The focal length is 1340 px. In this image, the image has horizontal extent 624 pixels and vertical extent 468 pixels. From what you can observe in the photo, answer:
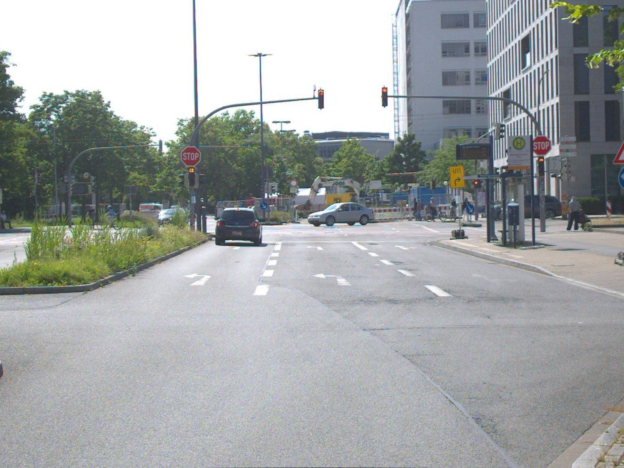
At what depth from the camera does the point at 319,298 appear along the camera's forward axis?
2165 centimetres

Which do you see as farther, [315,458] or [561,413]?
[561,413]

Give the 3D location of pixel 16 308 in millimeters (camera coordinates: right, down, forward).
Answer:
(-4222, 1059, 19080)

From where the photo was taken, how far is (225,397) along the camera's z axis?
1059 cm

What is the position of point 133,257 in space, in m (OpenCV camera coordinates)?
(-3.77, 0.49, 28.28)

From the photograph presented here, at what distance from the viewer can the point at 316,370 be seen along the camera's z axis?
40.6ft

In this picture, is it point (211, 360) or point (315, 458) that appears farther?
point (211, 360)

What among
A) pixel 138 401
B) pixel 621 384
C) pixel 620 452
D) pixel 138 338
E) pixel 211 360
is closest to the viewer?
pixel 620 452

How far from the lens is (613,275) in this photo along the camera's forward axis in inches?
1089

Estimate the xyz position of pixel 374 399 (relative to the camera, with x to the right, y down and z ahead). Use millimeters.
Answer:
(493, 1300, 10569)

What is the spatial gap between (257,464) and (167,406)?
90.4 inches

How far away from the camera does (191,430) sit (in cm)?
892

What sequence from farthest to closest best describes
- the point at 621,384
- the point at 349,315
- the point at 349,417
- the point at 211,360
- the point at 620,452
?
the point at 349,315, the point at 211,360, the point at 621,384, the point at 349,417, the point at 620,452

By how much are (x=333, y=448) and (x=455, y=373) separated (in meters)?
4.28

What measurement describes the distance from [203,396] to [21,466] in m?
3.01

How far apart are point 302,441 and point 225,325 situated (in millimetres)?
8370

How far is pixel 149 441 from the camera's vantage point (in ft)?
28.1

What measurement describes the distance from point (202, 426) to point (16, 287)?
1441cm

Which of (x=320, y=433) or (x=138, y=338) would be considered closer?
(x=320, y=433)

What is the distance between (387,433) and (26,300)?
12739 mm

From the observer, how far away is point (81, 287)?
2267cm

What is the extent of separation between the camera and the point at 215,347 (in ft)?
47.2

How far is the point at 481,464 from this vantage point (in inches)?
308
